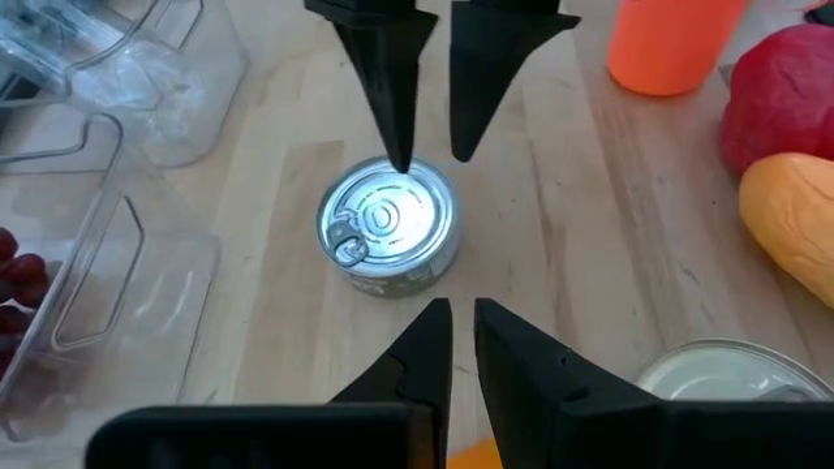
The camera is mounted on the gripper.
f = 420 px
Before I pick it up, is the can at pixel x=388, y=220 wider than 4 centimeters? Yes
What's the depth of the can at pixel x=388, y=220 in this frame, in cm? About 24.2 centimeters
